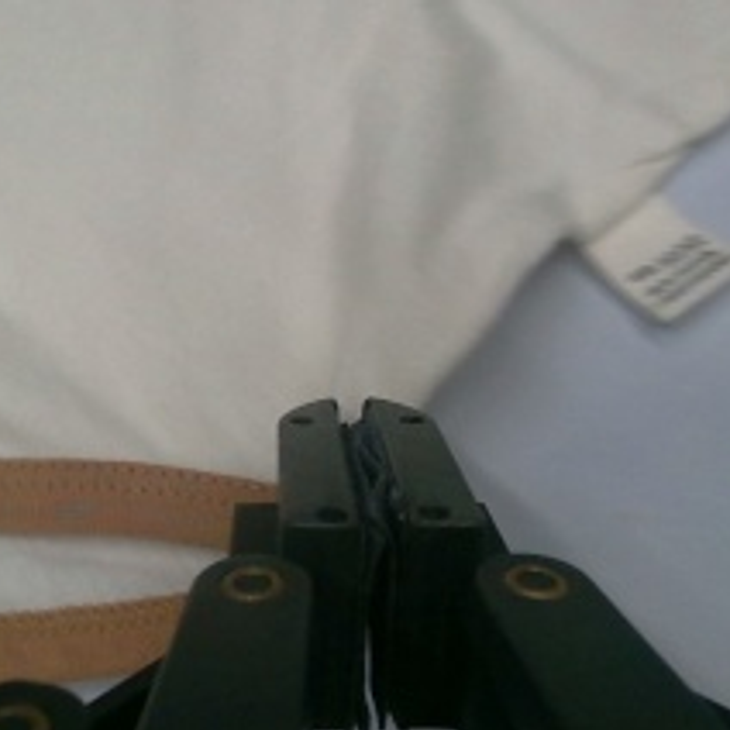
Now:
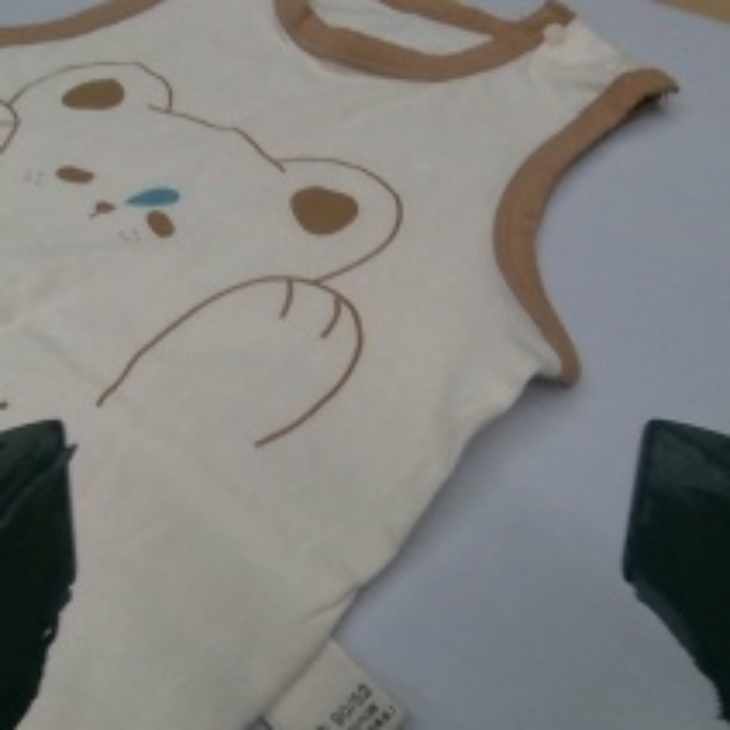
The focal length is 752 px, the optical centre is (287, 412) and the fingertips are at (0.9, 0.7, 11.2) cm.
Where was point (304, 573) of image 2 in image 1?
[629, 121]
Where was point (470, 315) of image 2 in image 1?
out of view
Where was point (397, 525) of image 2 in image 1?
out of view
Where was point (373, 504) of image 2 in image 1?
[714, 51]
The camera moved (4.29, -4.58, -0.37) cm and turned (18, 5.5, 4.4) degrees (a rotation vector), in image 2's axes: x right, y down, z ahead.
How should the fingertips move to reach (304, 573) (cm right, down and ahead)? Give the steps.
Same point in image 1: (629, 121)
Lens distortion: small
Corrected for the turn = (629, 121) rotated by (-18, -5.5, -4.4) degrees = (513, 356)
Shift in y = 356 - 573 = -217 px
Pixels from centre = 356 - 412 = -56 px
Depth = (focal length * move down - pixels from centre * move ahead) / shift = (752 * (-4.58) - (-56) * (-0.37)) / (-217) = (-3444.16 - 20.72) / (-217) = -3464.88 / (-217) = 16.0 cm
Right of the camera = (x - centre x) * depth / focal length = (304 - 287) * 16.0 / 752 = 0.4 cm
Down from the camera = (y - centre y) * depth / focal length = (573 - 412) * 16.0 / 752 = 3.4 cm
From the fingertips = (right, down, depth) - fingertips = (0.4, 3.4, 16.0) - (0.9, 0.7, 11.2) = (-0.5, 2.7, 4.8) cm
Between the fingers? no
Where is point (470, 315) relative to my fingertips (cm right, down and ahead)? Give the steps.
Same point in image 1: out of view, so can't triangulate
Depth ~ 20.2 cm
Right of the camera = (x - centre x) * depth / focal length = (470 - 287) * 20.2 / 752 = 4.9 cm
Down from the camera = (y - centre y) * depth / focal length = (315 - 412) * 20.2 / 752 = -2.6 cm
From the fingertips = (right, down, depth) - fingertips = (4.9, -2.6, 20.2) - (0.9, 0.7, 11.2) = (4.0, -3.3, 9.0) cm
Between the fingers? no
